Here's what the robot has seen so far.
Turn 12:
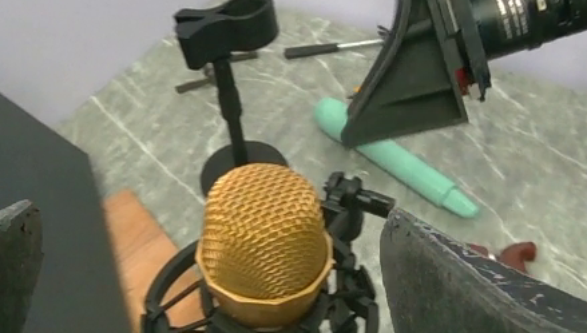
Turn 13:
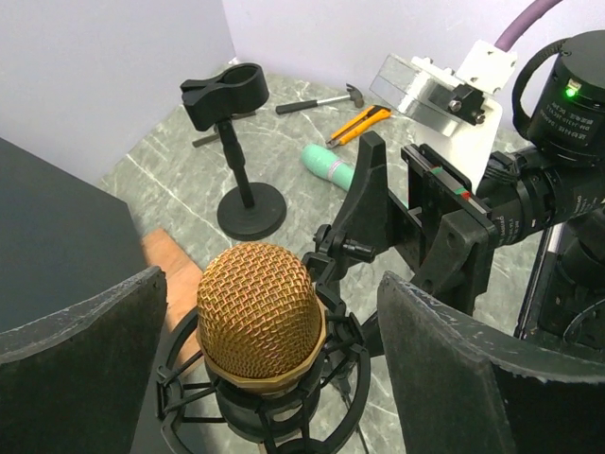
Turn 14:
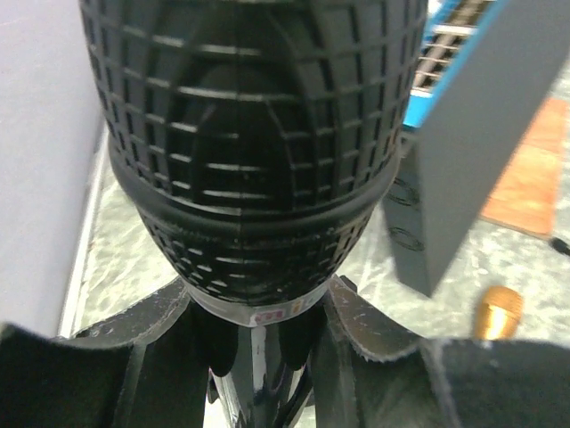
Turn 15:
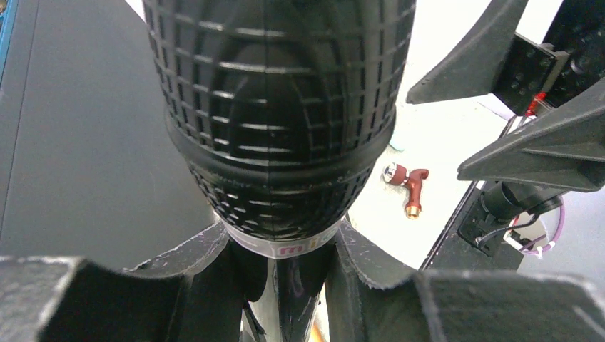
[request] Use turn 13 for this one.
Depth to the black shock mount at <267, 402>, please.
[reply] The estimated depth of the black shock mount at <267, 402> from the camera is 15.7 centimetres.
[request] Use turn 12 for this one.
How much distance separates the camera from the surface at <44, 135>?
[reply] The distance from the camera to the surface at <44, 135> is 64.0 centimetres.
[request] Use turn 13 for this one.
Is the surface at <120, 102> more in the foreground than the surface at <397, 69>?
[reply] No
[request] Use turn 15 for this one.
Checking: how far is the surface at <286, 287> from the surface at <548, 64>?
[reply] The surface at <286, 287> and the surface at <548, 64> are 23.5 centimetres apart.
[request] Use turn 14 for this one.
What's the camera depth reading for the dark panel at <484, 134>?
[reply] The dark panel at <484, 134> sits 36.3 centimetres from the camera.
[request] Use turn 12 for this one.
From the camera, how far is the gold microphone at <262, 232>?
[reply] Measured from the camera, the gold microphone at <262, 232> is 19.1 centimetres away.
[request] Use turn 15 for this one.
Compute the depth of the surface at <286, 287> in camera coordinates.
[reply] The surface at <286, 287> is at a depth of 10.3 centimetres.
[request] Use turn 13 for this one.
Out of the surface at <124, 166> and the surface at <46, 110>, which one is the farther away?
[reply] Depth comparison of the surface at <124, 166> and the surface at <46, 110>: the farther is the surface at <124, 166>.
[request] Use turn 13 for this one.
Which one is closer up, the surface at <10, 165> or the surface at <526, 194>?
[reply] From the camera's viewpoint, the closer of the surface at <10, 165> and the surface at <526, 194> is the surface at <526, 194>.
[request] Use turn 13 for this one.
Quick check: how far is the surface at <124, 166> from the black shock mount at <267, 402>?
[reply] The vector from the surface at <124, 166> to the black shock mount at <267, 402> has a length of 69.2 centimetres.
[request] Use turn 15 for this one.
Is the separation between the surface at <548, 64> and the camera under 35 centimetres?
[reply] Yes
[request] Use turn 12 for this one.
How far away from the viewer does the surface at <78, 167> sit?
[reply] The surface at <78, 167> has a depth from the camera of 67.2 centimetres.
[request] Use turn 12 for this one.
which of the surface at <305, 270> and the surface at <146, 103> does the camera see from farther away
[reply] Of the surface at <305, 270> and the surface at <146, 103>, the one sitting further away is the surface at <146, 103>.
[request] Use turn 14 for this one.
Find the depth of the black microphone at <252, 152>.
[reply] The camera is separated from the black microphone at <252, 152> by 5.5 centimetres.
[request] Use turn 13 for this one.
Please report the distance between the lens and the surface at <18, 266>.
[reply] The scene depth at the surface at <18, 266> is 37.8 centimetres.
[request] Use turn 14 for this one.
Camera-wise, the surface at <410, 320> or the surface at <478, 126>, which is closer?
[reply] Out of the surface at <410, 320> and the surface at <478, 126>, closest to the camera is the surface at <478, 126>.
